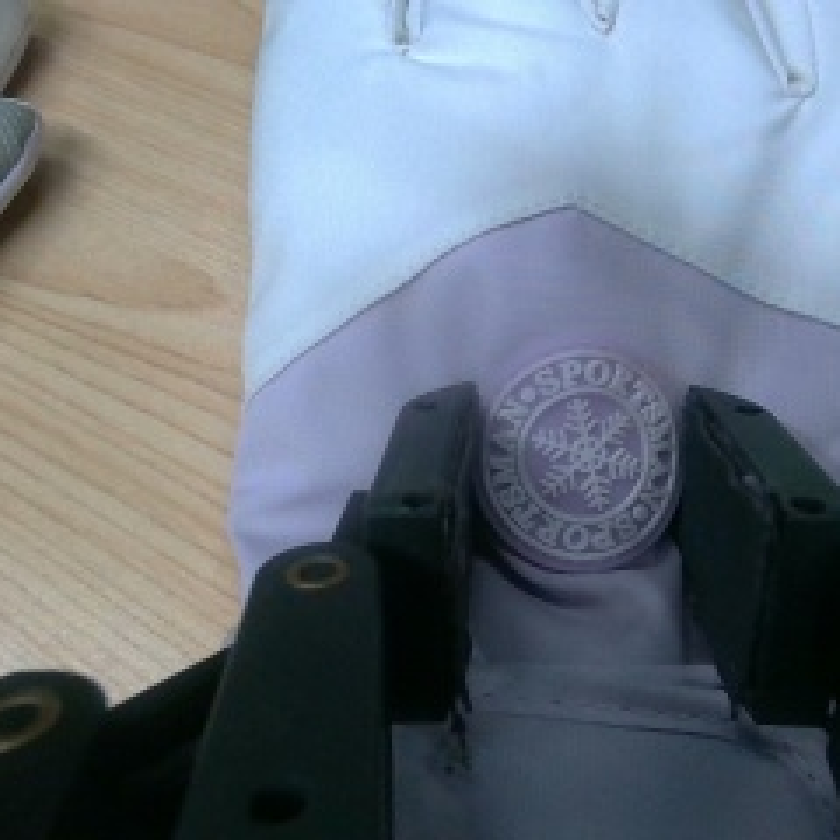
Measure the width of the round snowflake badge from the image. Around 2.2cm, I'd say.
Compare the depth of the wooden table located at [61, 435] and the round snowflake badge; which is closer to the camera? The round snowflake badge, it seems.
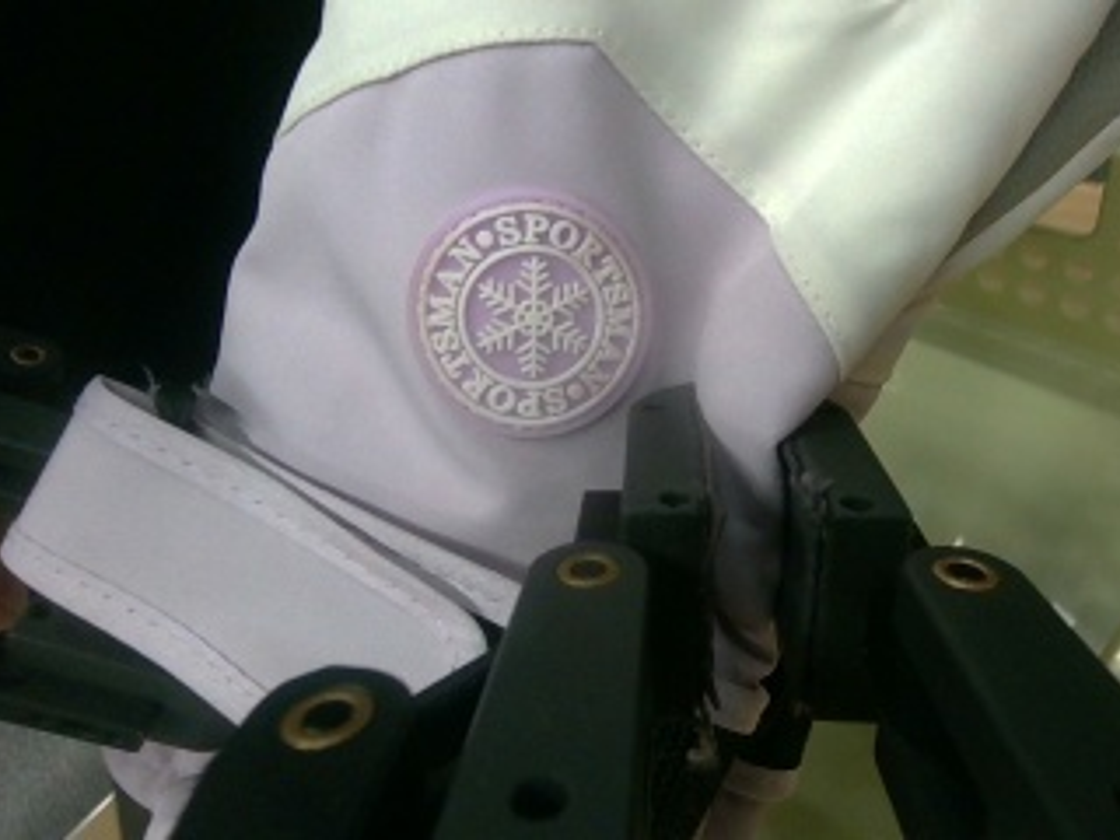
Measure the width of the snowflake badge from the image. Around 2.8cm, I'd say.
